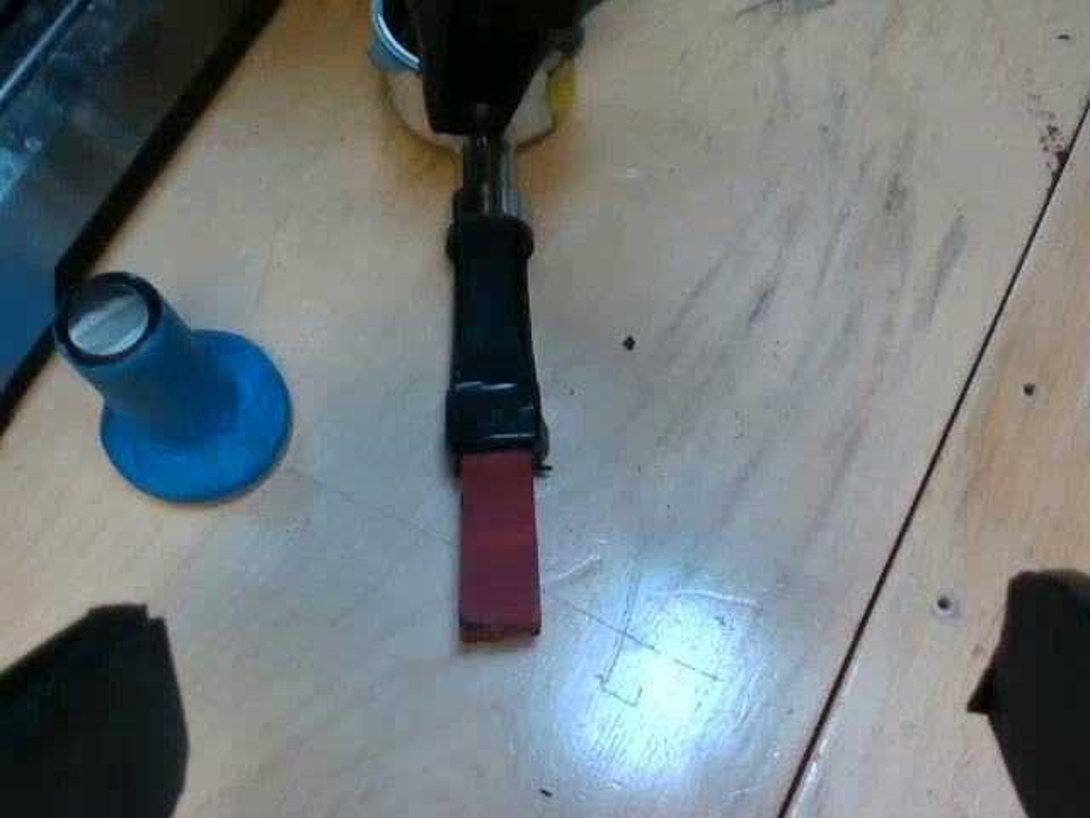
Between the table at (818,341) and the blue tamper, the lens is nearest to the blue tamper.
As the crow flies, the blue tamper at (171,401) to the table is 18.2 centimeters.
A grasp on the blue tamper requires a jaw opening of about 4.6 centimeters.
The holder has a depth from the camera of 28.4 centimeters.
